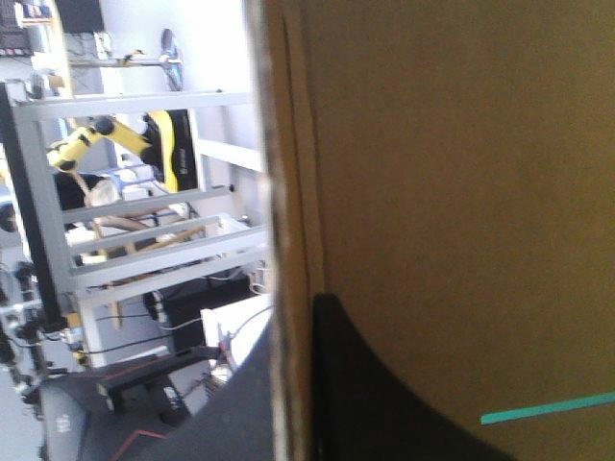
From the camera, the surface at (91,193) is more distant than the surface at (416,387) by 3.6 m.
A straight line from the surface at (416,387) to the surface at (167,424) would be 1.2 m long.
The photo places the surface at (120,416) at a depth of 1.2 m.
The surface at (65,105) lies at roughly 1.7 m from the camera.
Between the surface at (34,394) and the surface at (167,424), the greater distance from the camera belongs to the surface at (34,394).
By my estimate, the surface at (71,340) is 1.8 m from the camera.
